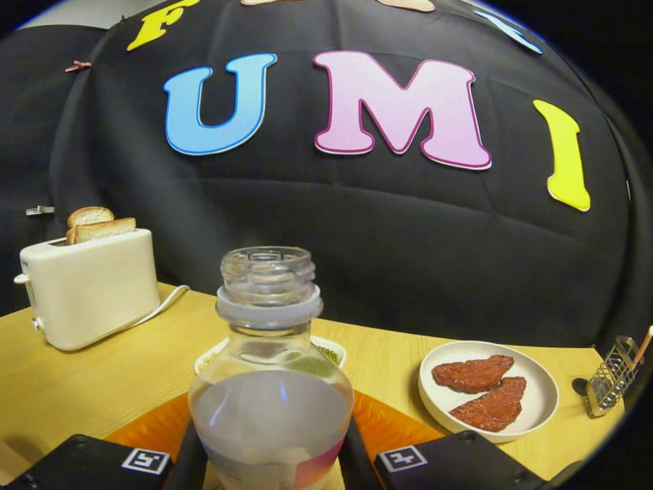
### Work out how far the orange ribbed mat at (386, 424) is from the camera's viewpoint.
about 9.2 cm

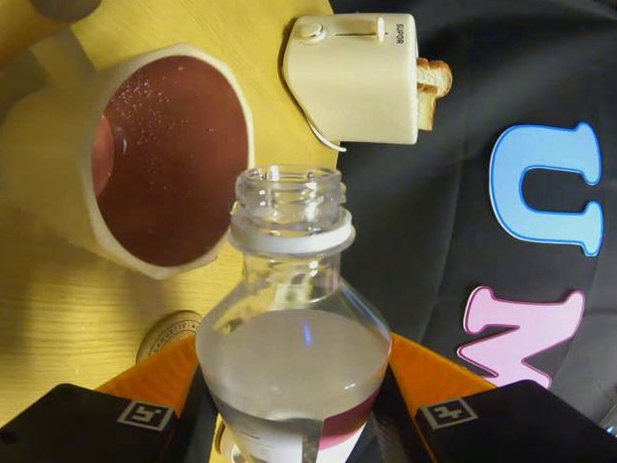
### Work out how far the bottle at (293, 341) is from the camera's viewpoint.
about 9.0 cm

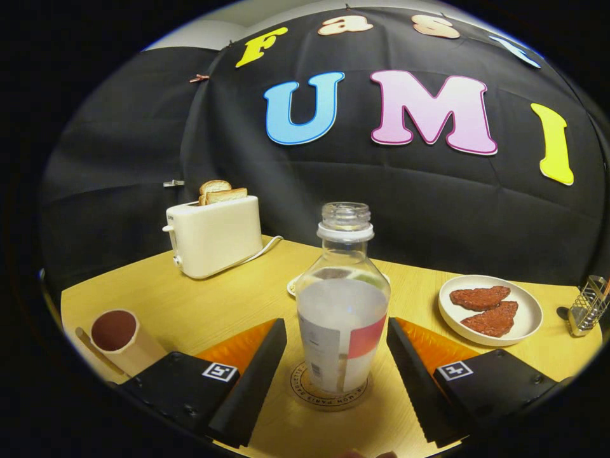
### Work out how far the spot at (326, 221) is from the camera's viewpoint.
about 11.5 cm

